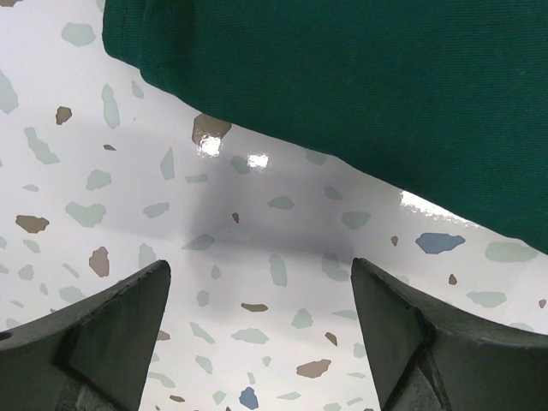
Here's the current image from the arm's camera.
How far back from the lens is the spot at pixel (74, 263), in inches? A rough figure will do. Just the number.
7

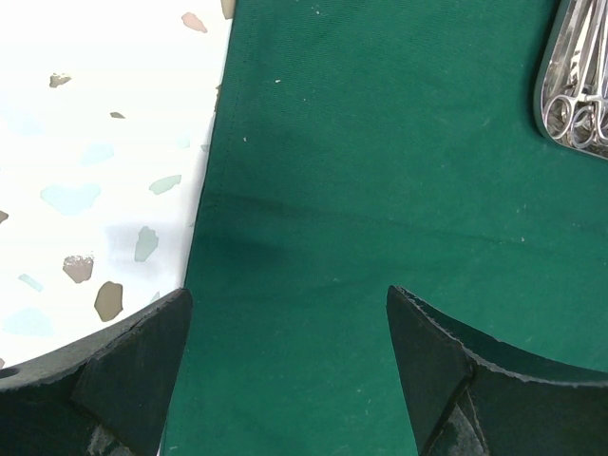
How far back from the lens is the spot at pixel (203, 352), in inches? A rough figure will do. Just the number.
8

